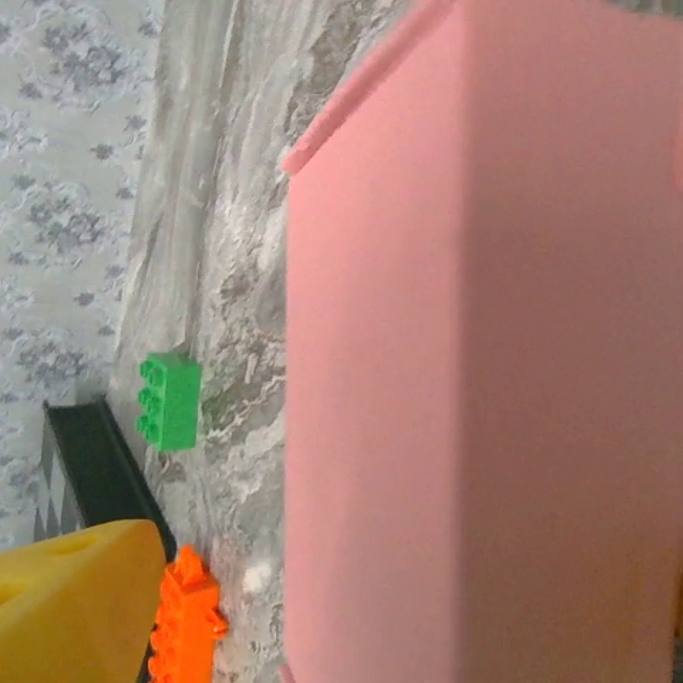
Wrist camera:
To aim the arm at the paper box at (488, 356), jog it one centimetre to the right and four centimetres up.
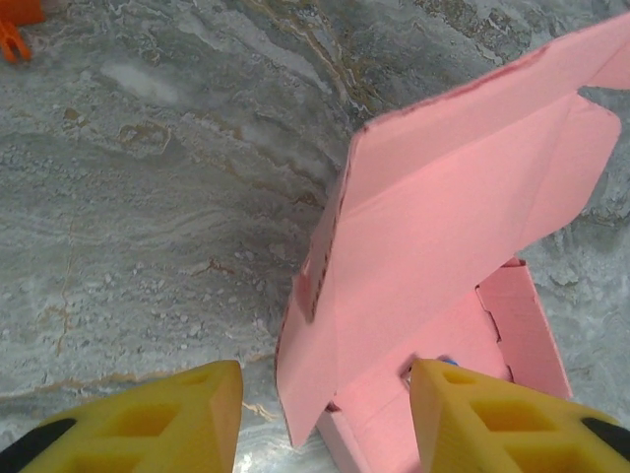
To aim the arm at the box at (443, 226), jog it five centimetres to the right and one centimetre up.
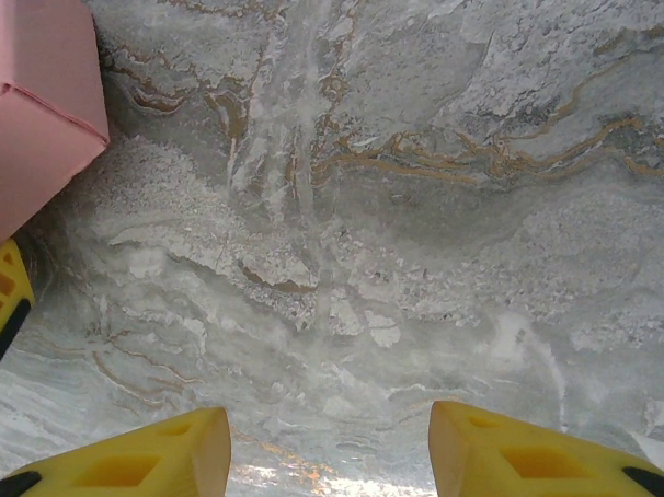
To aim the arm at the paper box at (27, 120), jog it twelve centimetres to the left and five centimetres up.
